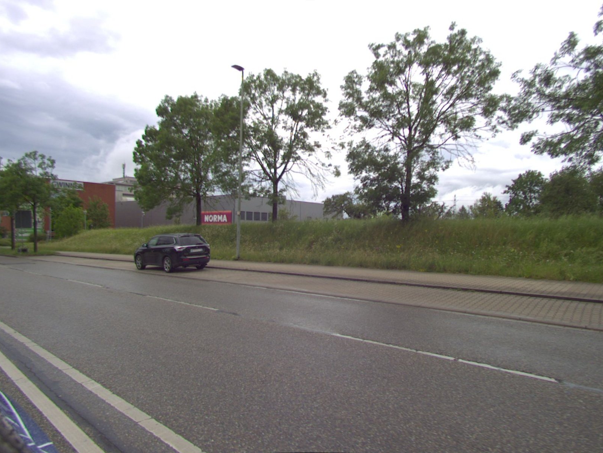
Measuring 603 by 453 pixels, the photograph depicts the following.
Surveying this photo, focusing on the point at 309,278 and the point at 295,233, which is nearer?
the point at 309,278

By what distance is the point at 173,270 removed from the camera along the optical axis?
1642 centimetres

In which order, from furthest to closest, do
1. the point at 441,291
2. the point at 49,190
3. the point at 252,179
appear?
the point at 49,190
the point at 252,179
the point at 441,291

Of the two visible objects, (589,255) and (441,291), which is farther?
(589,255)

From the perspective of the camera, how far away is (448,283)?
1070 cm

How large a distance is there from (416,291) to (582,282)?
16.0 feet

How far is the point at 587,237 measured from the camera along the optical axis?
44.1 feet

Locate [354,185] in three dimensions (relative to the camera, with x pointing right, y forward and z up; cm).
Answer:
(287, 2043, 215)

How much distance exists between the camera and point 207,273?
16.1 m

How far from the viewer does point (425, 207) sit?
786 inches

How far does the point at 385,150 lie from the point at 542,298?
11.1 meters

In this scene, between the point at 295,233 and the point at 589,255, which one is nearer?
the point at 589,255

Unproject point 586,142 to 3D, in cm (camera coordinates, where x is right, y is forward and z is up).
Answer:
(932, 1199, 268)

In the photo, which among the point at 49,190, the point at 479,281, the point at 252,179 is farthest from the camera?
the point at 49,190

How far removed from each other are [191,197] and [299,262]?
1710 centimetres

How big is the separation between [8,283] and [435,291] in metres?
13.6

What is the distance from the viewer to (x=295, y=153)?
77.7 feet

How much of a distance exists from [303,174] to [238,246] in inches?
280

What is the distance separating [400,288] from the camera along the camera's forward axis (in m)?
10.6

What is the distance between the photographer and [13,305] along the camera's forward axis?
8353mm

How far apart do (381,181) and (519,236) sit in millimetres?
7142

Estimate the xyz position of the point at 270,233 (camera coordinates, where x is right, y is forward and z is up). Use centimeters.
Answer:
(-209, 2589, -47)

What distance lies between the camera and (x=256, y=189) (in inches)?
977
